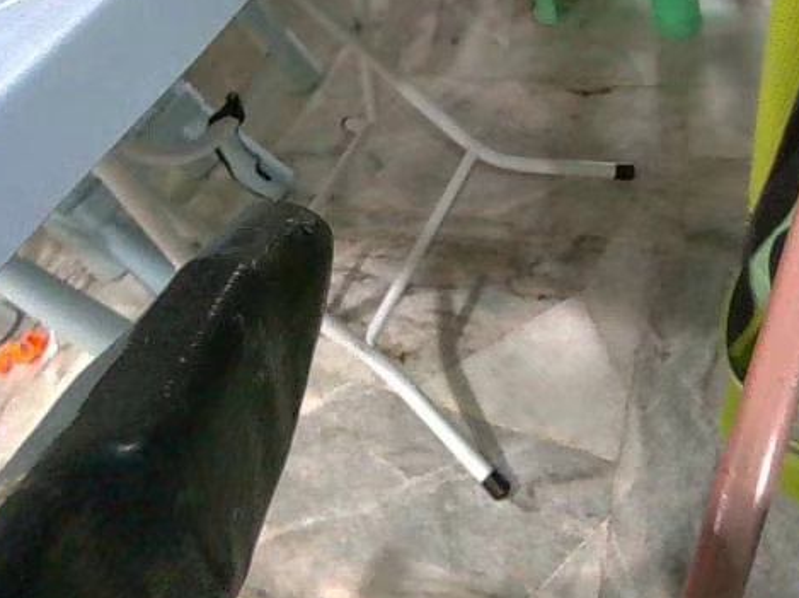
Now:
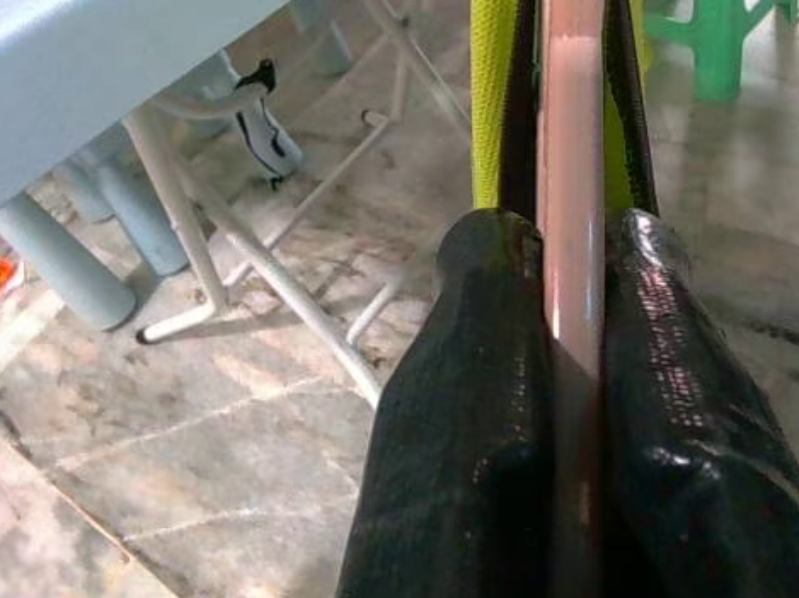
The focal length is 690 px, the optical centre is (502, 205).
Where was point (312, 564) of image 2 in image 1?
[379, 555]
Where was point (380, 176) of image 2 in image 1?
[372, 179]
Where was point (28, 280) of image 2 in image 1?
[61, 348]
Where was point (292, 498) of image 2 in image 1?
[348, 499]
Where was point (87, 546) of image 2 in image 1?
hidden
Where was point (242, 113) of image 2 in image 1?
[221, 147]
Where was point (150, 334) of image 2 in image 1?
hidden
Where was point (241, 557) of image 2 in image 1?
[312, 563]
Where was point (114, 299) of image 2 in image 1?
hidden
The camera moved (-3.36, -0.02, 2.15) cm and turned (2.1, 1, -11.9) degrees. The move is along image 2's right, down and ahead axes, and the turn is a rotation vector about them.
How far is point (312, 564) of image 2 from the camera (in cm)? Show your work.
Same point in image 1: (379, 555)
Lens distortion: small
With the camera's turn undone = (379, 555) rotated by (-2.1, -1, 11.9) degrees = (290, 554)
Parallax in x = 290 - 312 = -22 px
Pixels from centre = 290 - 502 = -212 px
Depth = (focal length · move right - pixels from centre · move ahead) / parallax = (690 · (-3.36) - (-212) · 2.15) / (-22) = (-2318.4 - (-455.8)) / (-22) = -1862.6 / (-22) = 84.7 cm
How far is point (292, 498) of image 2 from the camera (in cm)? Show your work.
Same point in image 1: (348, 499)
Lens distortion: small
With the camera's turn undone = (348, 499) rotated by (-2.1, -1, 11.9) degrees = (272, 490)
Parallax in x = 272 - 292 = -20 px
Pixels from centre = 272 - 502 = -230 px
Depth = (focal length · move right - pixels from centre · move ahead) / parallax = (690 · (-3.36) - (-230) · 2.15) / (-20) = (-2318.4 - (-494.5)) / (-20) = -1823.9 / (-20) = 91.2 cm
